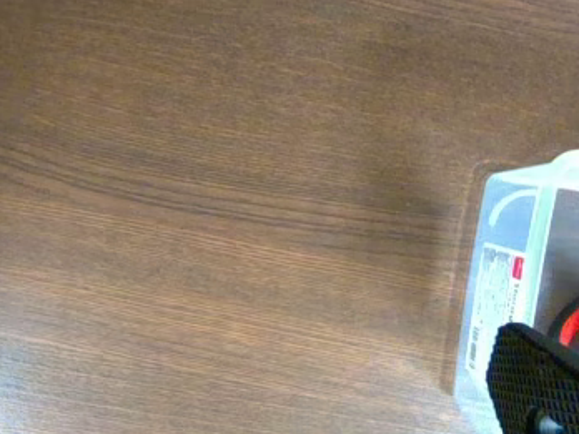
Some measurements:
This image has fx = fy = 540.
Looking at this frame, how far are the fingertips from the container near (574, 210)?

Roughly 0.358 metres

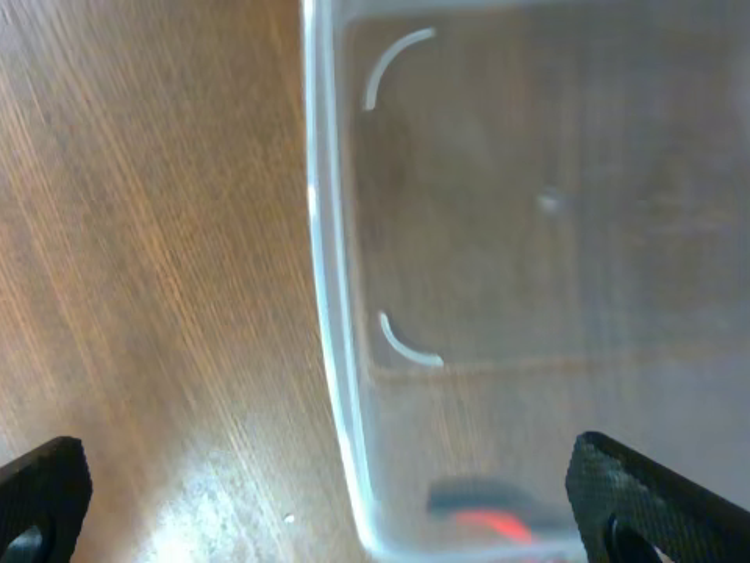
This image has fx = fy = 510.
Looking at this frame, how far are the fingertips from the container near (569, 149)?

Roughly 0.180 metres

